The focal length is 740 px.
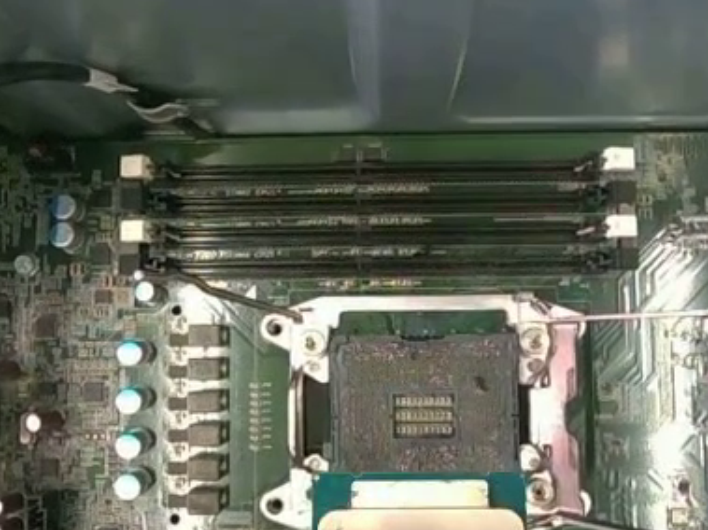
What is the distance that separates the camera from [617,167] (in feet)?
0.729

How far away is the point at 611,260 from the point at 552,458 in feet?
0.205

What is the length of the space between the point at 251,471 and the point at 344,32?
13.7cm

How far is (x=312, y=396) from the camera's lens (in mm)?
233

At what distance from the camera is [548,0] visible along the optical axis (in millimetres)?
156

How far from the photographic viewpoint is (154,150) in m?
0.246

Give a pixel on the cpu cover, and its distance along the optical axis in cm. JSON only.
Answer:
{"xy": [675, 424], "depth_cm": 22.9}

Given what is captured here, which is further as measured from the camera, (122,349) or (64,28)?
(122,349)

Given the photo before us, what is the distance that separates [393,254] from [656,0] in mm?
111

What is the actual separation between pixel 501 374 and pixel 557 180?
0.212ft

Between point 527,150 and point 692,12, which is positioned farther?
point 527,150

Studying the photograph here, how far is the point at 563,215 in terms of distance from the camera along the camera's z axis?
0.773 feet

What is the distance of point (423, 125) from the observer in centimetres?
24.1

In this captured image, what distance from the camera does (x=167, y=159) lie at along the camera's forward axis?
0.243m

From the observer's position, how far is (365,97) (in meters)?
0.219

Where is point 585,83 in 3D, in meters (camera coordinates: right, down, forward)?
(0.064, -0.051, 0.206)

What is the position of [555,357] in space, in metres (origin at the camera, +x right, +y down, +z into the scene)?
(0.062, 0.029, 0.227)

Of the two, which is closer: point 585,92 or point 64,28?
point 64,28
